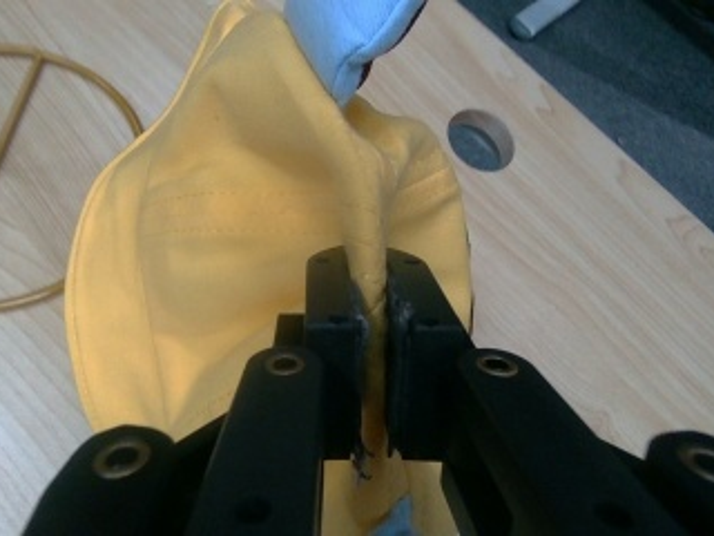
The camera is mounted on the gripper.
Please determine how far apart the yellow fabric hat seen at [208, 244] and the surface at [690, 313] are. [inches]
around 13.1in

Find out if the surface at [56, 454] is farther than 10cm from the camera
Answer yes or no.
yes

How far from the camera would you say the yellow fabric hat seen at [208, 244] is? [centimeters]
around 15.3cm

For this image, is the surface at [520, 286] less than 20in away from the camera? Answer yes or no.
yes

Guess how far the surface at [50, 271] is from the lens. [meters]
around 0.238m

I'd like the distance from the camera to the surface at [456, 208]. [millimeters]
around 163mm

